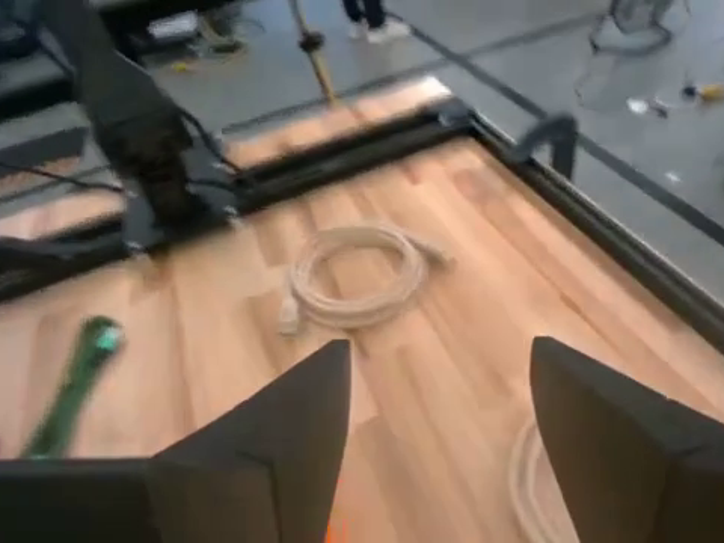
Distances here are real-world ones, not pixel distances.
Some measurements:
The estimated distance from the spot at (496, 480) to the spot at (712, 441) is 28.8 cm.
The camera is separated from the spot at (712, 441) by 5.9 cm.
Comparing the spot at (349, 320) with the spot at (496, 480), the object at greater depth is the spot at (349, 320).
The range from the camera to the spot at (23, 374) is 46.8 cm.
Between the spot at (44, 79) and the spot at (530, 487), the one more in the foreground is the spot at (530, 487).
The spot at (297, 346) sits 43.2 cm from the camera.
